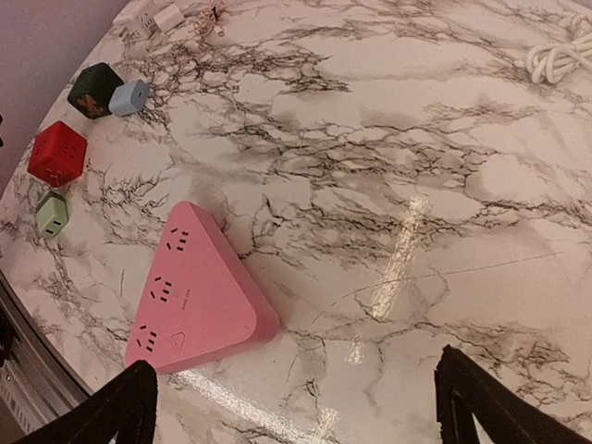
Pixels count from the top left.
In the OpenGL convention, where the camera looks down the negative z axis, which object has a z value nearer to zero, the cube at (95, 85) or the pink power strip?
The pink power strip.
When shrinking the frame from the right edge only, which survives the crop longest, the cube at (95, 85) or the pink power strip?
The cube.
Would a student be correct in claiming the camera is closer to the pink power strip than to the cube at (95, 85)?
Yes.
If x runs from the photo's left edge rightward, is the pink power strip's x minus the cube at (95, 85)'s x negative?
No.
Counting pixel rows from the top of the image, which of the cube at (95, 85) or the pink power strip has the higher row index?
The pink power strip.
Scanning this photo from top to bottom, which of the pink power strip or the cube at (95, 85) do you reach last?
The pink power strip.
